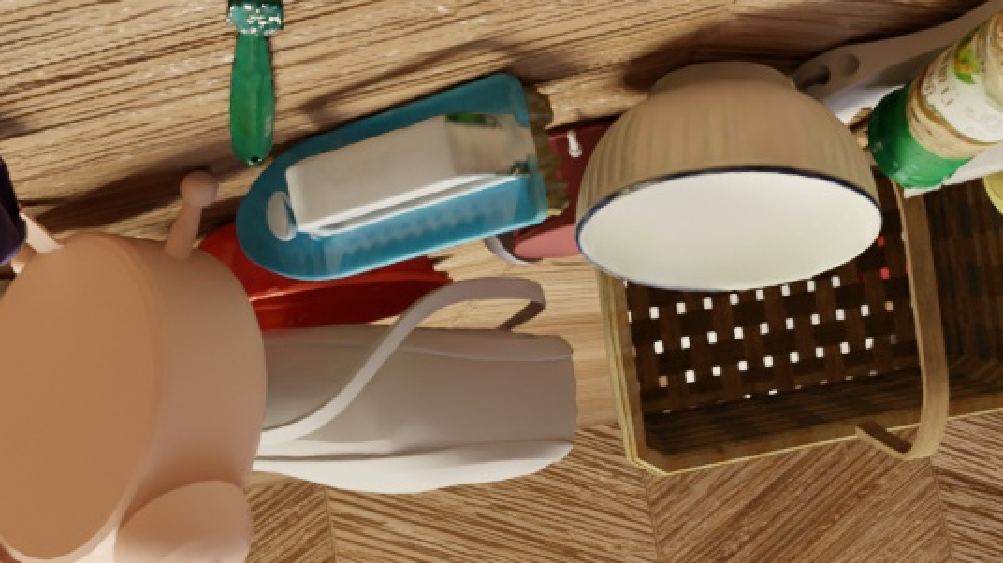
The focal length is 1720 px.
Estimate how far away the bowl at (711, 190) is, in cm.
67.0
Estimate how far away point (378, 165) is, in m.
0.607
